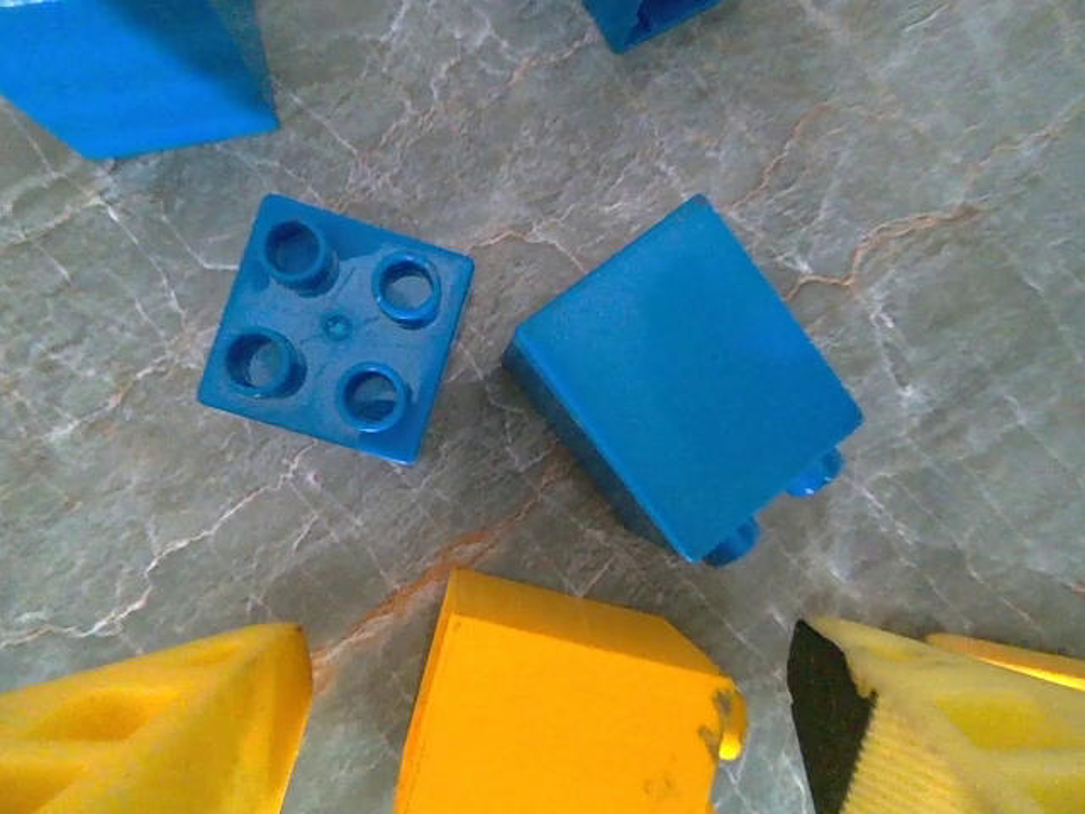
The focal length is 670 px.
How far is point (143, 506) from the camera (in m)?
0.108
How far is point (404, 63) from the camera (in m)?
0.116
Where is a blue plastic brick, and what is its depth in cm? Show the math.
Location: (678, 399)
Endpoints: (597, 270), (770, 501)
Apparent size = sqrt((770 - 597)**2 + (501 - 270)**2) = 289 px
Physical size ~ 3.8 cm
Depth = focal length * physical size / apparent size = 670 * 3.8 / 289 = 8.8 cm
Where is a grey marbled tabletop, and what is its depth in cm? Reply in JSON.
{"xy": [950, 204], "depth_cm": 12.7}
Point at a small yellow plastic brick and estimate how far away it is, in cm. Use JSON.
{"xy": [550, 728], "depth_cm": 8.3}
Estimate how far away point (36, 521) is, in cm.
10.6
